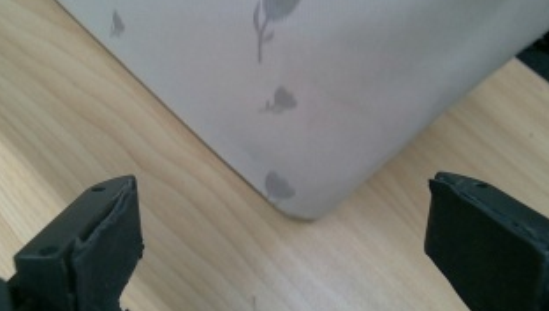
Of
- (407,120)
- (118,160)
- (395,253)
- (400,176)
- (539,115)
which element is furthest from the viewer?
(539,115)

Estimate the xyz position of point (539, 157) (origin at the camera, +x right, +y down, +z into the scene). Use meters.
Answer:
(0.220, 0.002, 0.330)

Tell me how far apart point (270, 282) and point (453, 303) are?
0.12 meters

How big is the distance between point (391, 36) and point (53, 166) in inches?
7.01

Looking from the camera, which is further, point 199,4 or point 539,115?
point 539,115

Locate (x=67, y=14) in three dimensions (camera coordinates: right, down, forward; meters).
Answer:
(-0.141, -0.096, 0.254)

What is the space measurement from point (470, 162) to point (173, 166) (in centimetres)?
22.4

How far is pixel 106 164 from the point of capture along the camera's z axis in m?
0.21

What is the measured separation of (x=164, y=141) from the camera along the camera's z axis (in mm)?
228

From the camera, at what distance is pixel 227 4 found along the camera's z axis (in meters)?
0.16

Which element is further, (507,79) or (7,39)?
(507,79)

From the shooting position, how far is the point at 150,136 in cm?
22.7

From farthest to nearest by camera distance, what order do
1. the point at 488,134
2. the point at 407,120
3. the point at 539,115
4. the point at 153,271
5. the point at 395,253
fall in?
the point at 539,115
the point at 488,134
the point at 395,253
the point at 153,271
the point at 407,120

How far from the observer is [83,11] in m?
0.23

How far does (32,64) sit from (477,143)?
326 millimetres

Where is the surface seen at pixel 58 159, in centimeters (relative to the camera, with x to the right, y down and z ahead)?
(-11.8, 0.2, 20.2)

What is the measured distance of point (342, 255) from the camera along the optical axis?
22.7cm

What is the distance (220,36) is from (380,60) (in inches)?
2.83

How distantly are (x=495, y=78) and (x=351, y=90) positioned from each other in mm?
285

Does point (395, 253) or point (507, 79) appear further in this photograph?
point (507, 79)

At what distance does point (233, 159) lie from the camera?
0.22 metres

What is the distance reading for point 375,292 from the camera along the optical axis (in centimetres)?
22.2

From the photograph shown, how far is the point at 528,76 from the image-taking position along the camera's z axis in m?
0.39
